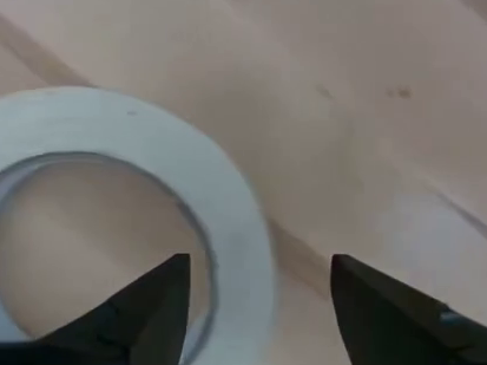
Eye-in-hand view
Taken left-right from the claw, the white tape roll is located 6.0 cm left.
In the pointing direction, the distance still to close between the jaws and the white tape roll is 0.8 cm.
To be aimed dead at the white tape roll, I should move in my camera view up.
